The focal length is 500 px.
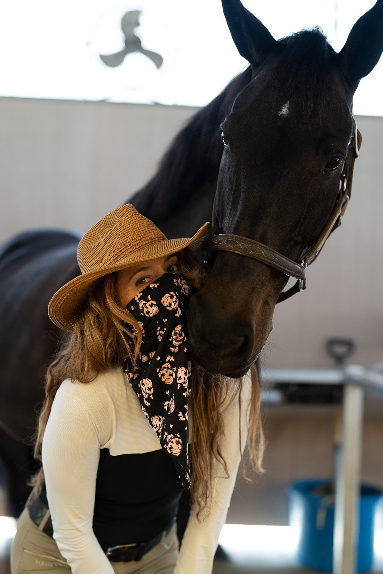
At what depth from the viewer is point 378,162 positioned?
278cm

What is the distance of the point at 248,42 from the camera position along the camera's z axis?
83cm

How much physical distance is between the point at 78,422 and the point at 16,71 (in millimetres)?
2578

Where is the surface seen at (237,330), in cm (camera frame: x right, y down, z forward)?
(6, 6, 64)

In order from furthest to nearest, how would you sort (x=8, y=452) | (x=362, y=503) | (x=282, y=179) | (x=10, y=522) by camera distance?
1. (x=10, y=522)
2. (x=362, y=503)
3. (x=8, y=452)
4. (x=282, y=179)

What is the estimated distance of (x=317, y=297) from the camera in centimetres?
278

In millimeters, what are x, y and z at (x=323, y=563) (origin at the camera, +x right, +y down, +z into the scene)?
(568, 1189, 2142)

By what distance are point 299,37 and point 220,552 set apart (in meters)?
2.19

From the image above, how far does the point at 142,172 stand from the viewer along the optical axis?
277 centimetres

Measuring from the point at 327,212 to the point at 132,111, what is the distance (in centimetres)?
221

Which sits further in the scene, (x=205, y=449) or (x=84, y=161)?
(x=84, y=161)

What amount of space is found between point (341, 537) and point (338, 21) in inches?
98.2

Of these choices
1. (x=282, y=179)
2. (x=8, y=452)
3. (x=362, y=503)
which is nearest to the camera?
(x=282, y=179)

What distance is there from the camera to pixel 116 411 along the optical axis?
2.50 feet

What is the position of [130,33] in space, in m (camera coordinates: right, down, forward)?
(-0.31, -1.28, 2.52)

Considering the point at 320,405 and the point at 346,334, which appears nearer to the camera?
the point at 320,405

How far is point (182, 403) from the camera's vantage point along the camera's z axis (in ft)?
2.35

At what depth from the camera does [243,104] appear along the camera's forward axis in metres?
0.77

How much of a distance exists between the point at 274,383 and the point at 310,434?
69 cm

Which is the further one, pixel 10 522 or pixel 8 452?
pixel 10 522

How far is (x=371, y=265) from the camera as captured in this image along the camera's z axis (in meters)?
2.79

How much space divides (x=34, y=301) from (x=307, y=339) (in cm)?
177

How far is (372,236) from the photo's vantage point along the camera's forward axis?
2785mm
